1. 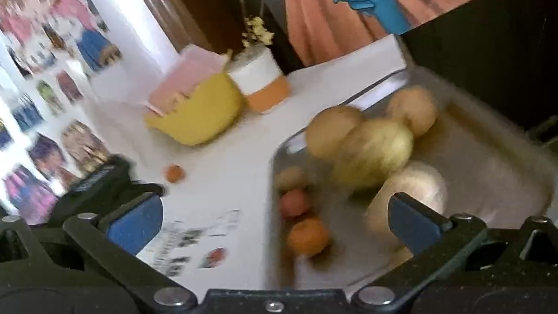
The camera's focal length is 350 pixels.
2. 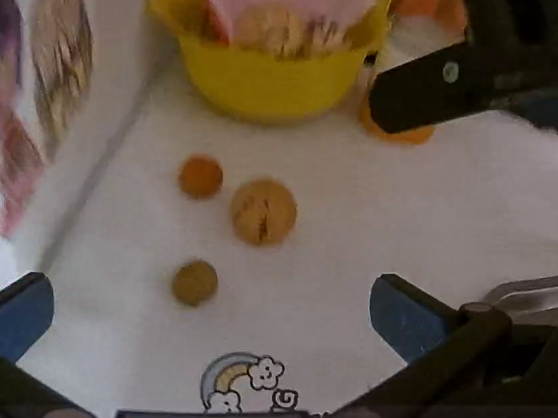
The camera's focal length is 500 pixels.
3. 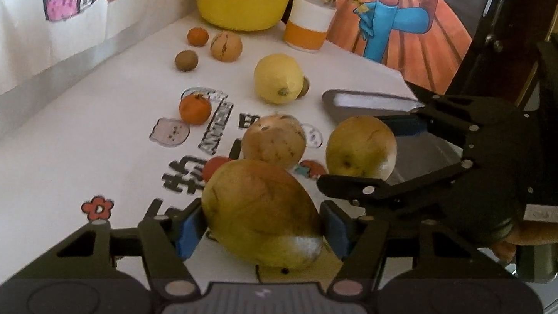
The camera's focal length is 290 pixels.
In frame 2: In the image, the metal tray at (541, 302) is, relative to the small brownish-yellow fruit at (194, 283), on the right.
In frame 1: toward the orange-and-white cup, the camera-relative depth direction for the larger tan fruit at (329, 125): farther
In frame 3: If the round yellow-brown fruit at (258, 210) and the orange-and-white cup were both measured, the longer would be the orange-and-white cup.
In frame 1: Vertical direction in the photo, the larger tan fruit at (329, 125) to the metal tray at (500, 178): down.
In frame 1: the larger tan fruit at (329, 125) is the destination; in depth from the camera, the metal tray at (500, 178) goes farther
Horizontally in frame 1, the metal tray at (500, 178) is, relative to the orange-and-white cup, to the right.
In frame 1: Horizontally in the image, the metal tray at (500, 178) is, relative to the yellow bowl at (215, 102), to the right.
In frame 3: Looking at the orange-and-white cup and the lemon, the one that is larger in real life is the orange-and-white cup.
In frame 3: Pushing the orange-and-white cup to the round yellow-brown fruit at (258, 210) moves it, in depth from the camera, closer
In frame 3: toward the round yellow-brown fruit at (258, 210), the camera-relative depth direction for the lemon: closer
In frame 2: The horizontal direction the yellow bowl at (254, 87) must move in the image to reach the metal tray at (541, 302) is right.
